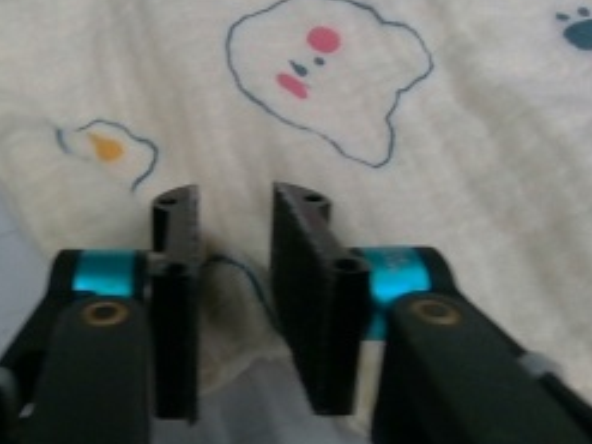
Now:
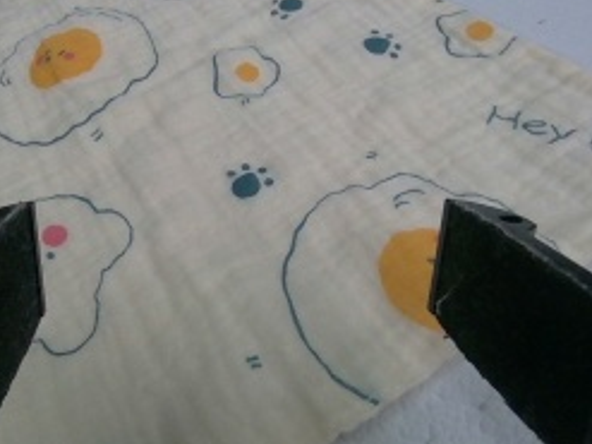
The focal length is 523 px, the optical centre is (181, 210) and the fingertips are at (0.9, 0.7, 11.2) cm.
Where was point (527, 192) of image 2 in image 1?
out of view
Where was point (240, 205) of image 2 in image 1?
[581, 58]
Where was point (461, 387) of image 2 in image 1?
out of view
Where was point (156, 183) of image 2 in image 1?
[470, 0]
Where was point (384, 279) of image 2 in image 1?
out of view
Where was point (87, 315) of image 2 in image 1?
[376, 139]
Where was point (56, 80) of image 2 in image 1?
out of view
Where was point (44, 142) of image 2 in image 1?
out of view
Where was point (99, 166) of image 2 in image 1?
out of view
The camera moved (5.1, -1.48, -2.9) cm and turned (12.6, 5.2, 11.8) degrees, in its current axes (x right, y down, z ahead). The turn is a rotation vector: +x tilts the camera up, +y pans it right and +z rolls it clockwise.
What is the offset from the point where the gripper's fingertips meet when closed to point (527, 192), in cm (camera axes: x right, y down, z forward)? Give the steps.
Same point in image 1: out of view, so can't triangulate
Depth by eye ≈ 15.9 cm
Right of the camera = (x - centre x) · depth / focal length = (527 - 181) · 15.9 / 523 = 10.5 cm
Down from the camera = (y - centre y) · depth / focal length = (192 - 210) · 15.9 / 523 = -0.5 cm
Offset = (right, down, depth) - fingertips = (10.5, -0.5, 15.9) - (0.9, 0.7, 11.2) = (9.6, -1.2, 4.7) cm
Is that point where the fingertips would close? no
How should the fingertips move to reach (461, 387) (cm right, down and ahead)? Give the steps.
Same point in image 1: out of view, so can't triangulate
Depth by eye ≈ 12.8 cm
Right of the camera = (x - centre x) · depth / focal length = (461 - 181) · 12.8 / 523 = 6.9 cm
Down from the camera = (y - centre y) · depth / focal length = (387 - 210) · 12.8 / 523 = 4.3 cm
Offset = (right, down, depth) - fingertips = (6.9, 4.3, 12.8) - (0.9, 0.7, 11.2) = (6.0, 3.6, 1.6) cm
Is that point where the fingertips would close? no
